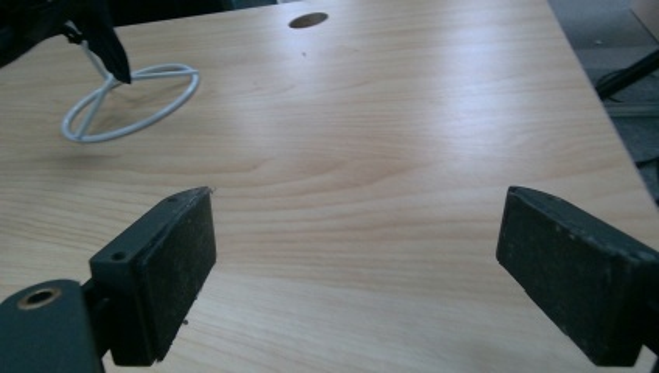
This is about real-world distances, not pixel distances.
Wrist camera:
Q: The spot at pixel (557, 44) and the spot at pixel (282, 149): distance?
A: My estimate is 8.9 inches.
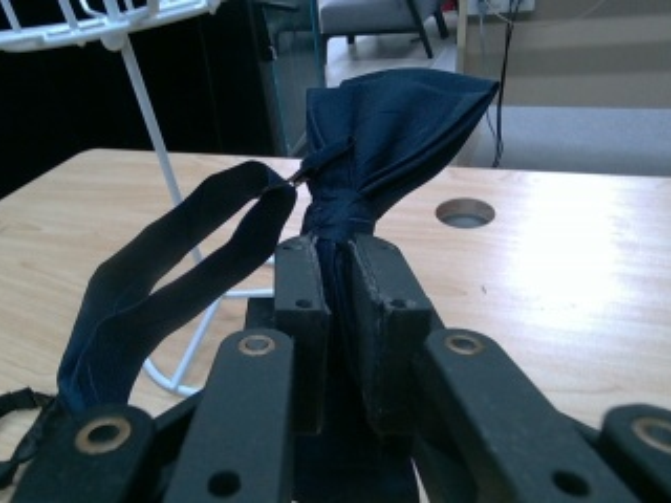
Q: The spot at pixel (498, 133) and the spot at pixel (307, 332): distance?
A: My estimate is 60.0 inches.
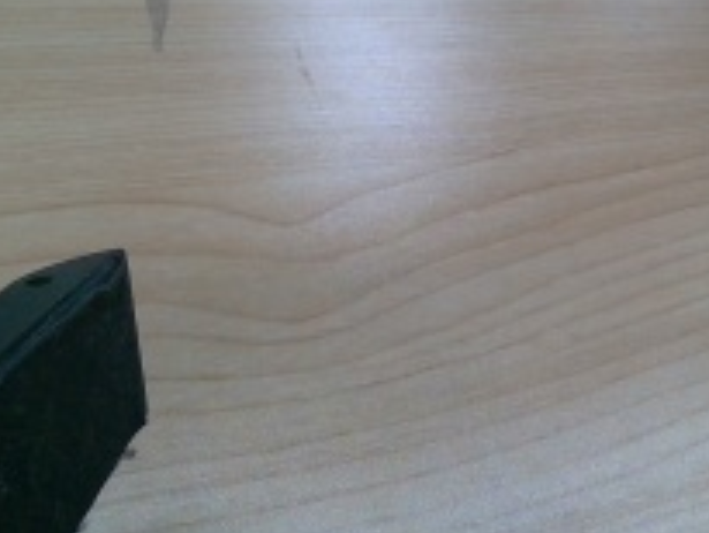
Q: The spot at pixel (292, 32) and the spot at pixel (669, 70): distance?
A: My estimate is 4.2 inches.
